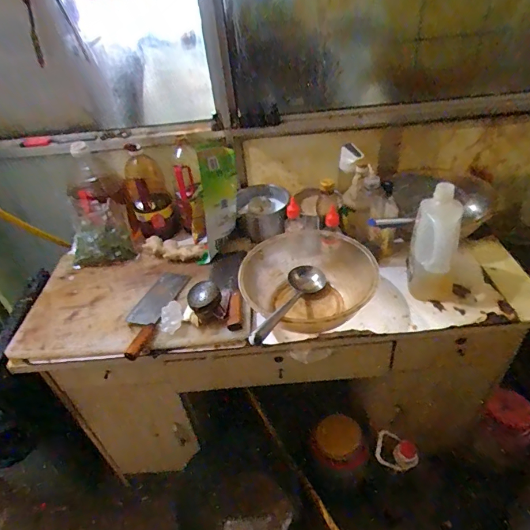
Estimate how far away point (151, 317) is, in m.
0.887
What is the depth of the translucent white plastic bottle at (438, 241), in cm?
84.5
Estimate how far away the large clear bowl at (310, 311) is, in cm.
87.2
